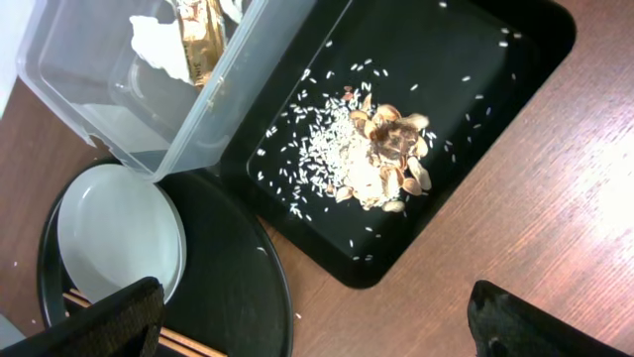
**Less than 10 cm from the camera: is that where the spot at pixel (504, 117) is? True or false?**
False

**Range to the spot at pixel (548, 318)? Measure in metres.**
Roughly 0.068 m

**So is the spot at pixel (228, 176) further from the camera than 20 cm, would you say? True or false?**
True

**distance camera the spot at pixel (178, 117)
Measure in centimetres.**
Roughly 36.7 cm

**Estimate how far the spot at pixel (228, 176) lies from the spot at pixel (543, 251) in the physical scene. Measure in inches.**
Roughly 12.1 in

